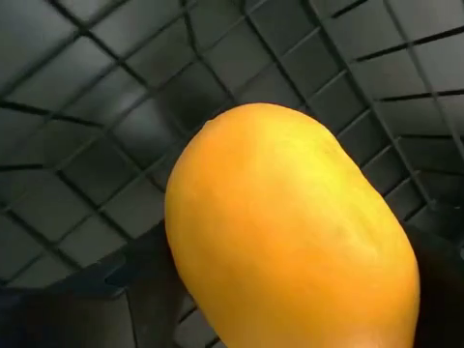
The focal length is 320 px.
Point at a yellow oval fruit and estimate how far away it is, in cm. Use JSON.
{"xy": [296, 265], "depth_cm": 6.6}
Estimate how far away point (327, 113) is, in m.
0.168
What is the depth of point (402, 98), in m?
0.176
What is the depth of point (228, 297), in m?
0.071
